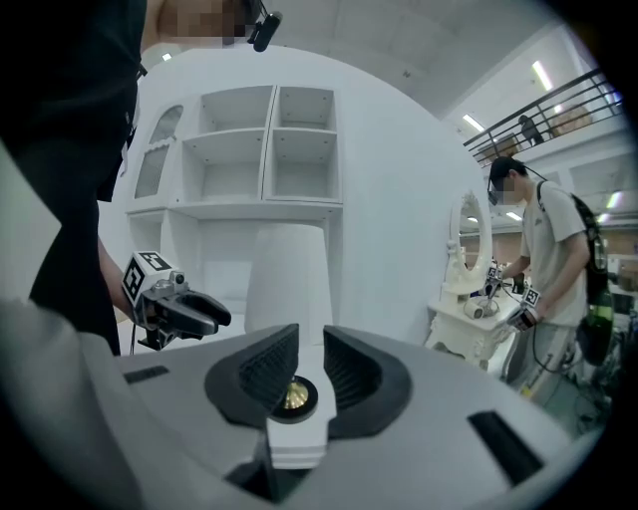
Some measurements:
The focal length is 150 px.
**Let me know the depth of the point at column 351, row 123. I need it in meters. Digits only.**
0.744

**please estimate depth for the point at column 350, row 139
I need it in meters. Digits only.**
0.747

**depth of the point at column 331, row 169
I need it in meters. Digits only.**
0.607

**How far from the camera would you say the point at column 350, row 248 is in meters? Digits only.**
0.768

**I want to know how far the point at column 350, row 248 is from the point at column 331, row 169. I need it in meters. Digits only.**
0.392

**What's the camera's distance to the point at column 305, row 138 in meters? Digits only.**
0.538

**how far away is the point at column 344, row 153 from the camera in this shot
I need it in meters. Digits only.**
0.516

